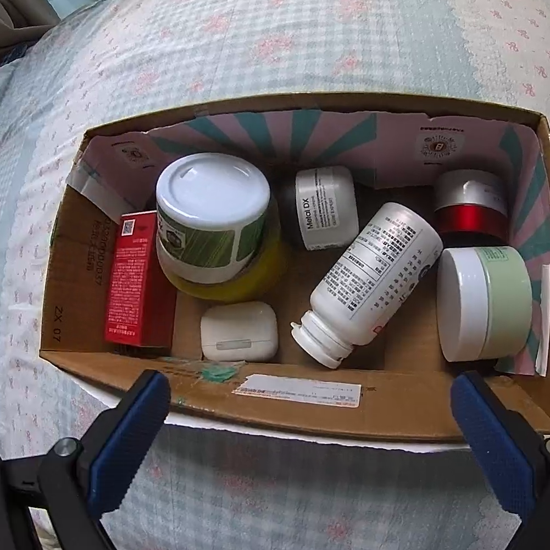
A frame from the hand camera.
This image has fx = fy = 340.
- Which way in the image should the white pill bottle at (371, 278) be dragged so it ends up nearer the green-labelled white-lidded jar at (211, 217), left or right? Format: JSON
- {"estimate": "left"}
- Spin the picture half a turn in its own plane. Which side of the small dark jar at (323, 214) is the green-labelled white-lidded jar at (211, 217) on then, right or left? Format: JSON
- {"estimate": "right"}
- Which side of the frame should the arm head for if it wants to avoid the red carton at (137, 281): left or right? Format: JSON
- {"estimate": "right"}
